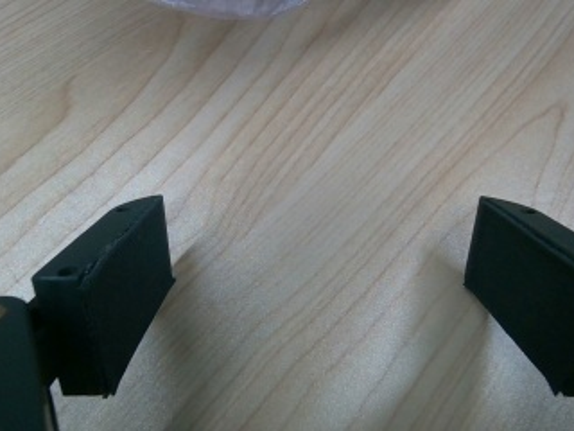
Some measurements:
Measured from the camera, point (171, 207) is 0.111 meters away.
The image puts point (411, 352) at a depth of 0.093 meters.
The estimated depth of point (555, 202) from the camera is 0.112 meters.
The depth at point (440, 379) is 0.091 meters.
The distance separating point (411, 352) and point (133, 162) is roughly 0.094 meters.
Comparing point (200, 352) and point (133, 162), the more distant object is point (133, 162).
The depth of point (356, 173) is 0.116 meters.
